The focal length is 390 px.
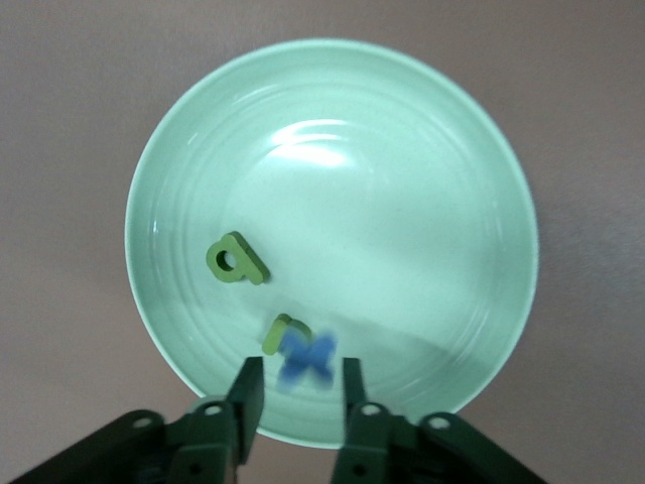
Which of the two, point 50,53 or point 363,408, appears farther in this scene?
point 50,53

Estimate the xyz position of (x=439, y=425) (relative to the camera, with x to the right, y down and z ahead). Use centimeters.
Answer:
(3.2, 4.9, 10.8)

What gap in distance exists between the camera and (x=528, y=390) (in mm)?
211

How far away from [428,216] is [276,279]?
0.088 meters

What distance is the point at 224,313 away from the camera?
0.222 m

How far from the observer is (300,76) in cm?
18.0

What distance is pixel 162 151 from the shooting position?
0.190m

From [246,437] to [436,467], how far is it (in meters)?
0.061

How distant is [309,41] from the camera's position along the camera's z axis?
166mm

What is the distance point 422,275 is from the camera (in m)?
0.202

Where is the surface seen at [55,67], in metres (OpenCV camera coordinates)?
(-0.150, -0.100, 0.216)

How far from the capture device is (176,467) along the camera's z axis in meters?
0.086

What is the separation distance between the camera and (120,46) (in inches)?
8.19

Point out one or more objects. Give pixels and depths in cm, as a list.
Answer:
- green q-like letter [234, 259]: 21.5 cm

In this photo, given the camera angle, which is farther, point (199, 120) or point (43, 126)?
point (43, 126)

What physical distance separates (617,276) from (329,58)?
17.5 cm

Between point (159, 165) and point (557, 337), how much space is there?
0.729 ft

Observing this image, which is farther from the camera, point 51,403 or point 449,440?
point 51,403
